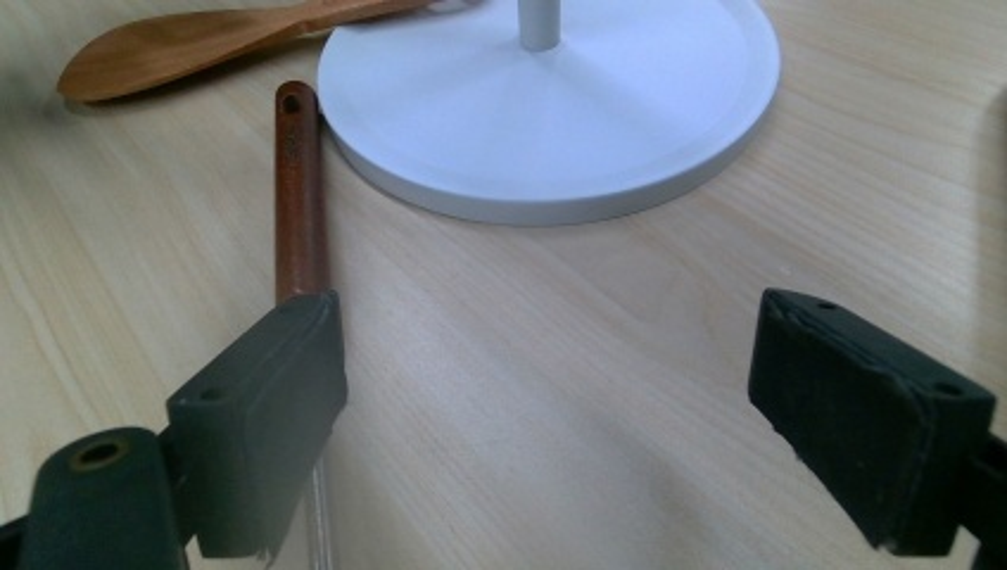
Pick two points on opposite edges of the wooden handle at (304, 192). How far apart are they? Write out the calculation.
Actual size ≈ 1.6 cm
Edge pixels: (276, 192), (321, 192)
Size in the image = 321 − 276 = 45 px
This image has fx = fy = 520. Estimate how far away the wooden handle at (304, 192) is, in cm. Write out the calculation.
Depth = focal length × actual size ÷ size in the image = 520 × 1.6 ÷ 45 = 18.5 cm
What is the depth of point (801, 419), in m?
0.08
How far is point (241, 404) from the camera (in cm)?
6.3
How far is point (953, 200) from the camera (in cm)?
18.1
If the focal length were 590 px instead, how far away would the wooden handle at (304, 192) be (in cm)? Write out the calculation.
Depth = focal length × actual size ÷ size in the image = 590 × 1.6 ÷ 45 = 21.0 cm
